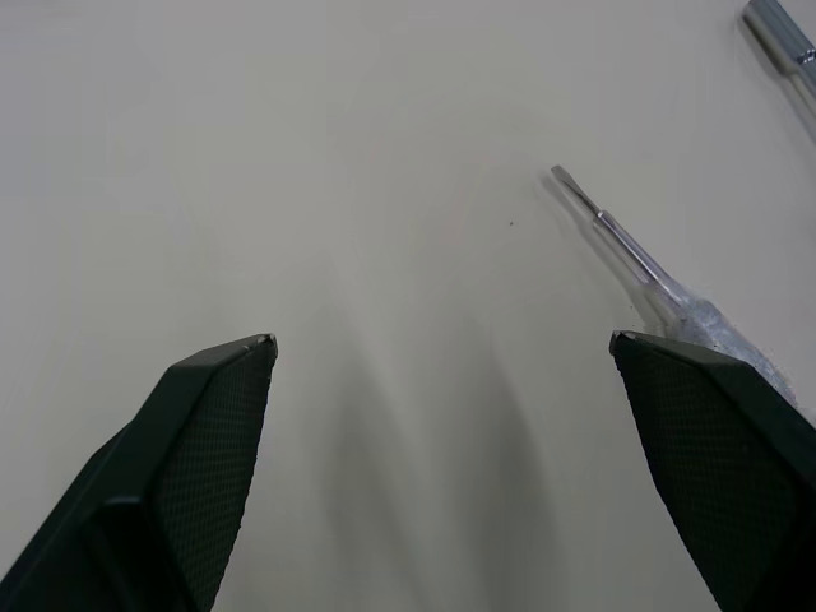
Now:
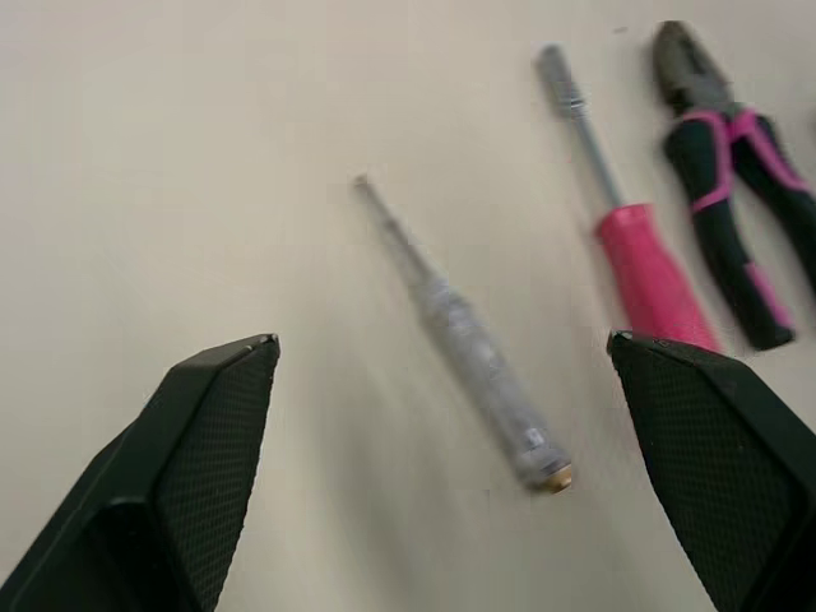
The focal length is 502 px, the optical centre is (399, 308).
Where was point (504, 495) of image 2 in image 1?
hidden
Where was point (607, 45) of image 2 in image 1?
out of view
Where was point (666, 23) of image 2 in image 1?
out of view
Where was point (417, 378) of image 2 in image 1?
hidden
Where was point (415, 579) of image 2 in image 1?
out of view
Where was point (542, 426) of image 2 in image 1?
out of view
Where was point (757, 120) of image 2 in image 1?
out of view
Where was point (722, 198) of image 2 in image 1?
out of view
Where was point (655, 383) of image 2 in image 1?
on the gripper
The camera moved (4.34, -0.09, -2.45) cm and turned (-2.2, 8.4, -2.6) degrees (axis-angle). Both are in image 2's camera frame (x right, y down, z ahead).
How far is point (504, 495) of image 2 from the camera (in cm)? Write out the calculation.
Match in image 1: hidden, so can't triangulate
Depth by eye ≈ 15.4 cm
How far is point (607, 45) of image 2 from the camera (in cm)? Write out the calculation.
Match in image 1: out of view, so can't triangulate
Depth by eye ≈ 22.4 cm
